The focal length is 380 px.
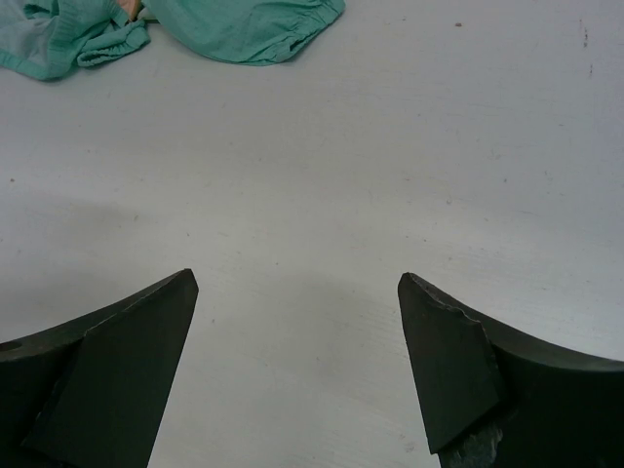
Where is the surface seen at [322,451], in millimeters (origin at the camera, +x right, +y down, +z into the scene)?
(7, 148, 265)

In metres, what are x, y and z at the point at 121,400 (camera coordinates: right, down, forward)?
(-0.047, 0.039, 0.093)

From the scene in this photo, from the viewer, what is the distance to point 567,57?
0.33 meters

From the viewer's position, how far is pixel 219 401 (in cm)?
29.6

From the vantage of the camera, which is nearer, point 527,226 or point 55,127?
point 527,226

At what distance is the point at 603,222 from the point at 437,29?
241 millimetres

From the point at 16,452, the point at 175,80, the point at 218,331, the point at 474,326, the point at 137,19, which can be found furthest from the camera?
the point at 137,19

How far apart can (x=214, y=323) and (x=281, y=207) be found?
117 mm

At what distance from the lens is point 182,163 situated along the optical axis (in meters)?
0.40

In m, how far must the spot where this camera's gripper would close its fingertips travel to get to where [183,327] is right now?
0.04

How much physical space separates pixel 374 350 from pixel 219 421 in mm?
130

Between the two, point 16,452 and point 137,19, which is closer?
point 16,452

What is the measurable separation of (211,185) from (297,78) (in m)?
0.15

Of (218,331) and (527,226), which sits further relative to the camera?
(218,331)

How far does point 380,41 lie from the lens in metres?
0.39

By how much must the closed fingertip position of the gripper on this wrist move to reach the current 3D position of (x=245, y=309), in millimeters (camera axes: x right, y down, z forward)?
(-50, 42, 169)

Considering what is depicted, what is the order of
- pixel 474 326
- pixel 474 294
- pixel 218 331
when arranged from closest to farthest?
pixel 474 326
pixel 474 294
pixel 218 331

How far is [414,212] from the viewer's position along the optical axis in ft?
1.03

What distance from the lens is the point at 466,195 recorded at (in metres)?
0.31

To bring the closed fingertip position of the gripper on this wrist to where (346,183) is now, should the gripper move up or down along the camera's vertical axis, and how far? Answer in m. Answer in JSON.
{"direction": "up", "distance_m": 0.066}

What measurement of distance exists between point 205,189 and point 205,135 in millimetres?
68

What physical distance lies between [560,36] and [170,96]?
402 mm

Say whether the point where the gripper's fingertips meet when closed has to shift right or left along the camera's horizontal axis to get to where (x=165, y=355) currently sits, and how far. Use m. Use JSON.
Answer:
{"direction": "left", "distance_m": 0.040}

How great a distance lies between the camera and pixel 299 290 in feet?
1.03

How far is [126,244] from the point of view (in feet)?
1.23

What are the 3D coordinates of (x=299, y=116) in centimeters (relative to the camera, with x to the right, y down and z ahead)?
(-1.2, -12.3, 38.1)

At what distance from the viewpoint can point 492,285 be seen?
27.9 cm
